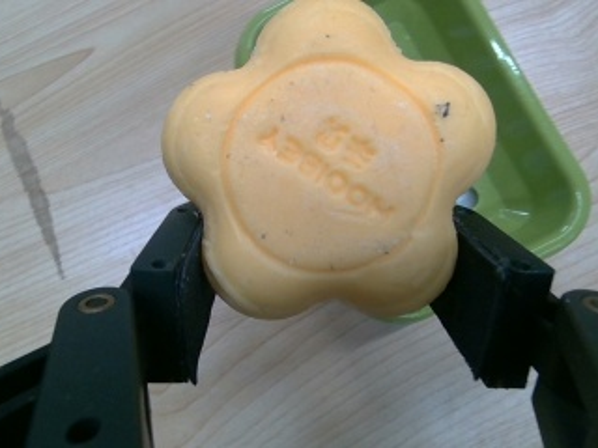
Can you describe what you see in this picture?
My black gripper jaws are around a light orange, flower-shaped bar of soap with raised lettering, above a green tray on a pale wood-grain surface.
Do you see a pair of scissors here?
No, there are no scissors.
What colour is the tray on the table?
The tray is green.
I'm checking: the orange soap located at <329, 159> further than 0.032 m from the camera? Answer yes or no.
yes
